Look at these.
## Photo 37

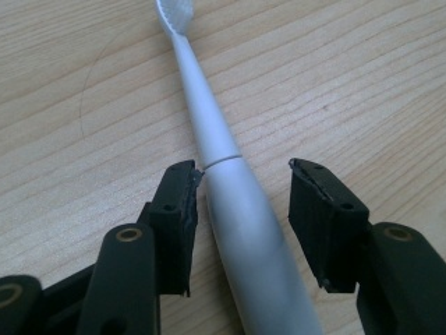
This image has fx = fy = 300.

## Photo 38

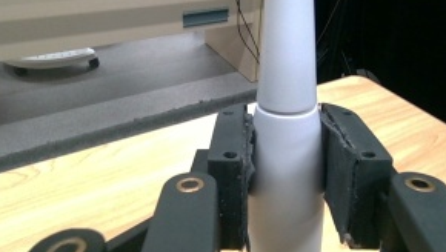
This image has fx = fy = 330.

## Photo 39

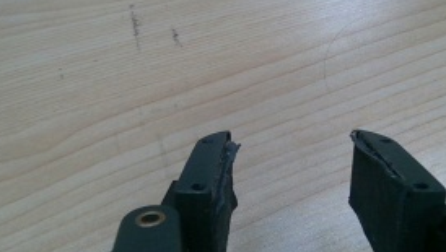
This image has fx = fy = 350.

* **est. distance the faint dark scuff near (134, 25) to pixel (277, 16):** 83 mm
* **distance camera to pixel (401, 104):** 156 mm
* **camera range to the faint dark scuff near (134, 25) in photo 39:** 211 mm
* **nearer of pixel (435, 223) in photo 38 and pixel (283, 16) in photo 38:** pixel (435, 223) in photo 38
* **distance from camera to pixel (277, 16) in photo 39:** 199 mm
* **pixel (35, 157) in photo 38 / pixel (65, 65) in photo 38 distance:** 577 mm
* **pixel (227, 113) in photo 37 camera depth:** 132 mm
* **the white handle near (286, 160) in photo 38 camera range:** 91 mm
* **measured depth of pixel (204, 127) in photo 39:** 163 mm
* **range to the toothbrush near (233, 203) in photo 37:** 89 mm
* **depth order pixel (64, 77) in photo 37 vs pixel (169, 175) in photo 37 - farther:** pixel (64, 77) in photo 37
